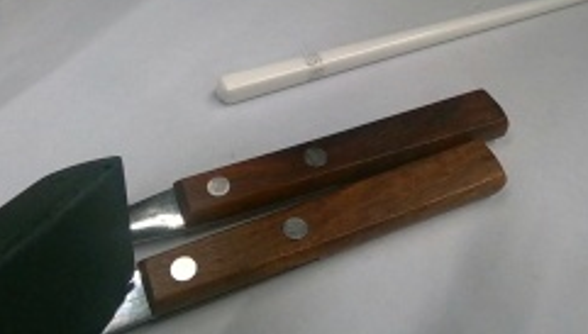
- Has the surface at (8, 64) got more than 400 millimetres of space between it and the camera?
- No.
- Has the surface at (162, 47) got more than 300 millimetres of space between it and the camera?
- No.
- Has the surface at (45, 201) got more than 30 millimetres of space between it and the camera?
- Yes.
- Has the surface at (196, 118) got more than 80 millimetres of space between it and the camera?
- Yes.
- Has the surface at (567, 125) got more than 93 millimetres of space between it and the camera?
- Yes.
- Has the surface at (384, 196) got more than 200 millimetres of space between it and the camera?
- No.
